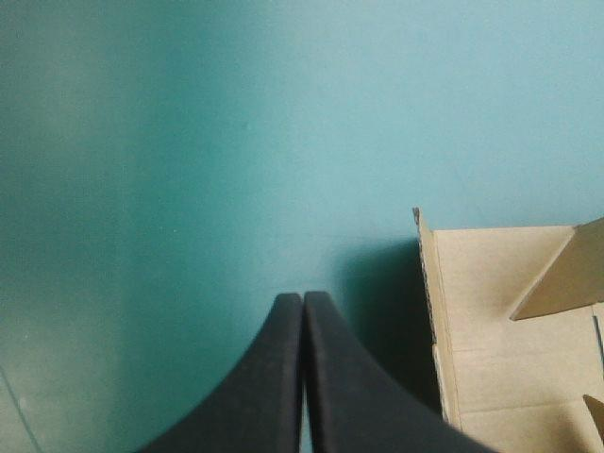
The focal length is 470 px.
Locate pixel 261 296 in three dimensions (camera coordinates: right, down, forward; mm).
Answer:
(-21, 54, 271)

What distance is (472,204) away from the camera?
303 millimetres

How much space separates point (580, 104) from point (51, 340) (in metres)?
0.369

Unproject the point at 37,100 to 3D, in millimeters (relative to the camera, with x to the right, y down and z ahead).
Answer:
(-157, -62, 283)

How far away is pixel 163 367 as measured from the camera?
25.4 centimetres

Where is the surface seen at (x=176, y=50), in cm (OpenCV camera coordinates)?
(-7.9, -9.9, 30.5)

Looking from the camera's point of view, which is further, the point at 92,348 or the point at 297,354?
the point at 92,348

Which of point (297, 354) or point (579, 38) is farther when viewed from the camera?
point (579, 38)

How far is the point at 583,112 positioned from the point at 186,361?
12.23 inches

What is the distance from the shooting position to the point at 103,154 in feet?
0.918

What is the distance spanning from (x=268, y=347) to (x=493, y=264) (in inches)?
9.36

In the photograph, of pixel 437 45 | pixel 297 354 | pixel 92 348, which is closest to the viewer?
pixel 297 354

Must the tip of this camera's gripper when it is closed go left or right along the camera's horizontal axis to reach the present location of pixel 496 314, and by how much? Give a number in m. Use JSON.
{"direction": "right", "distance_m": 0.118}

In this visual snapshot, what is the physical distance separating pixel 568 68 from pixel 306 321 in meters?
0.332

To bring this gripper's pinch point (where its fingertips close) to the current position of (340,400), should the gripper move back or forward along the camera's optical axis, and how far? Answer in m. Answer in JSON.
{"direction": "back", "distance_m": 0.049}

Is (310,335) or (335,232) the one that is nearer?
(310,335)

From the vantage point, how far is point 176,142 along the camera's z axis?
11.32 inches

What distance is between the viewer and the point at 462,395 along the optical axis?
268 mm

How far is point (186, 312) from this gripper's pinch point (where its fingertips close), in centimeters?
16.0

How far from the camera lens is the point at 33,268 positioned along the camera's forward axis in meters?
0.259

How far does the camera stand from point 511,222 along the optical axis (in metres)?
0.303

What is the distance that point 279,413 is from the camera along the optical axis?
0.222 ft

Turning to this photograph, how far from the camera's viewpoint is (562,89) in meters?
0.334

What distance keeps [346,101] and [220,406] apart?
0.864ft

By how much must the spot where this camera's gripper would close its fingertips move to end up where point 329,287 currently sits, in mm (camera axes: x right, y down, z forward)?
(17, 18, 157)

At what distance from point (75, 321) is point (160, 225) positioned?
67 millimetres

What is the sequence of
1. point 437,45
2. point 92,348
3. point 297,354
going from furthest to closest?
1. point 437,45
2. point 92,348
3. point 297,354
